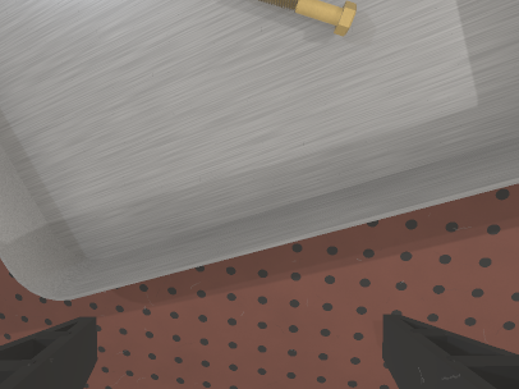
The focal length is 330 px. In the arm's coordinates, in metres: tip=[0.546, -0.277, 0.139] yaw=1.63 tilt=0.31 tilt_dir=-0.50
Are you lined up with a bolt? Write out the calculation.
Bolt: pixel (301, 4)
Going straight down, the gripper lands at: (267, 193)
Offset right in the image ≈ 0.013 m
Offset up in the image ≈ 0.097 m
Image right, in the arm's axes = (cos(yaw), sin(yaw)) = (cos(1.63), sin(1.63)) = (-0.059, 0.998)
Image up, in the arm's axes = (-sin(yaw), cos(yaw)) = (-0.998, -0.059)
Move = offset right × image right + offset up × image up = 0.013 × (-0.059, 0.998) + 0.097 × (-0.998, -0.059) = (-0.098, 0.007) m
New position = tip + move = (0.546, -0.277) + (-0.098, 0.007) = (0.448, -0.270) m
Length of the move = √((-0.098)² + 0.007²) = 0.098 m
Lined up (within 0.02 m)? 0.098 ≥ 0.02, so no
